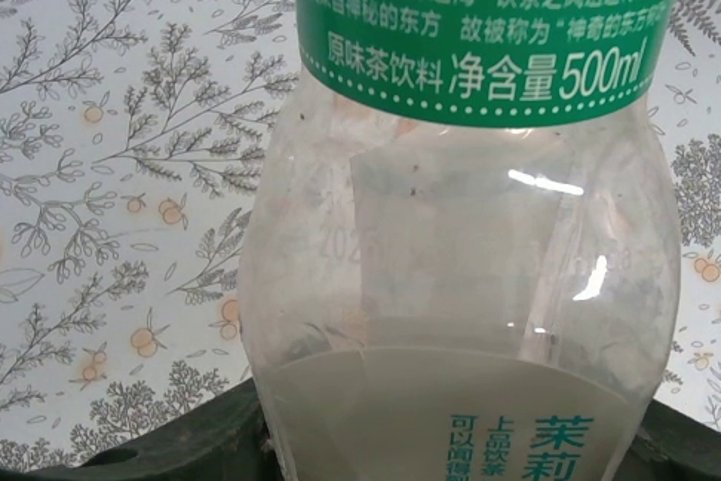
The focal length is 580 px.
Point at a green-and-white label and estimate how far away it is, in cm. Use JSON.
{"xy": [479, 21], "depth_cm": 5.2}
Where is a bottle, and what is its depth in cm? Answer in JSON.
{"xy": [460, 276], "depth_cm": 6.5}
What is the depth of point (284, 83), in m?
0.322
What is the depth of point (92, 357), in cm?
29.6
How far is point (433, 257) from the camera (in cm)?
6.4
